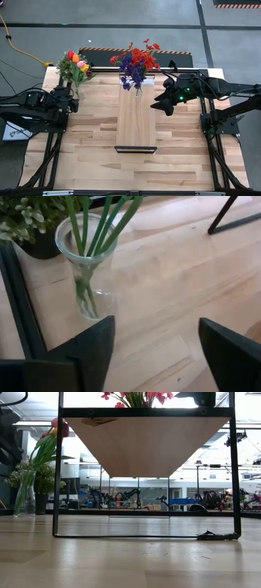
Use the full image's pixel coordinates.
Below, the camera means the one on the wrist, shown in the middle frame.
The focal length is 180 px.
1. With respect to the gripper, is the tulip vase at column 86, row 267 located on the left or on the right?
left
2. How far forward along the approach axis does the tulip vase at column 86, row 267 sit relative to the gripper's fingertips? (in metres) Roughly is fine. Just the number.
0.04
